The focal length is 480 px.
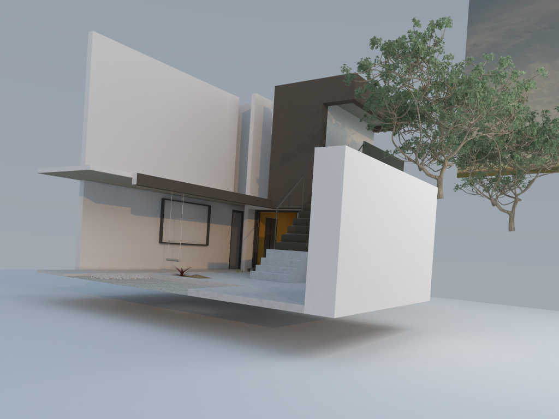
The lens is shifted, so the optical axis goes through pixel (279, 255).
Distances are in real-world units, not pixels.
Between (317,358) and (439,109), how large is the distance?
6908 millimetres

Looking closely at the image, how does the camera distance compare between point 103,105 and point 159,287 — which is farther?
point 103,105

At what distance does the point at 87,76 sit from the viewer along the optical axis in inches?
463

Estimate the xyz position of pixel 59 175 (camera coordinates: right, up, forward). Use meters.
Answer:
(-5.11, 1.84, 11.19)

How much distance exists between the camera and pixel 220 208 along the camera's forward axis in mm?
15841

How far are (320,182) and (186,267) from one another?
28.9 ft

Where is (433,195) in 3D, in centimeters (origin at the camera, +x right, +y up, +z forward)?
(312, 121, 978)

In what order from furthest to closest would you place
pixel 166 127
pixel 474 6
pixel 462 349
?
1. pixel 474 6
2. pixel 166 127
3. pixel 462 349

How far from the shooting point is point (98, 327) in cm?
823

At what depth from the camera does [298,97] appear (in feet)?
47.0

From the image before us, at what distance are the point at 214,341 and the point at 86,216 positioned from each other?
6.08m

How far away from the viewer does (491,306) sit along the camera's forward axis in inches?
638

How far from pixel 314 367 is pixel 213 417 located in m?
2.28

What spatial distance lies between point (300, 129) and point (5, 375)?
1099 cm

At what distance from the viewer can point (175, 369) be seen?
5.84m

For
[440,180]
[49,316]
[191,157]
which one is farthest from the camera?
[191,157]

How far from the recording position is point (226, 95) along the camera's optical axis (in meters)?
15.7

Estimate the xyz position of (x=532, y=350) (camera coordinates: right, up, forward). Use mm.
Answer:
(4528, -1710, 8626)

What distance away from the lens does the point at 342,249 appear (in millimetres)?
6643

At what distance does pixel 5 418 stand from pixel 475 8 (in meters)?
26.3

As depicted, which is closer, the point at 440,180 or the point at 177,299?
the point at 440,180

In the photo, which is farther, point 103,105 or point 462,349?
point 103,105

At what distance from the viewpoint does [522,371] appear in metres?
6.94
